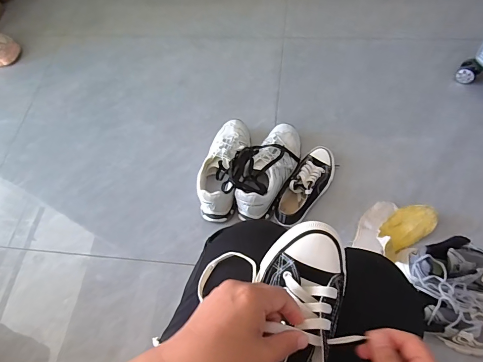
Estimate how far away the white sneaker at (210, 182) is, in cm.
86.6
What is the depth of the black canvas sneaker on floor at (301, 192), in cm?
86.1
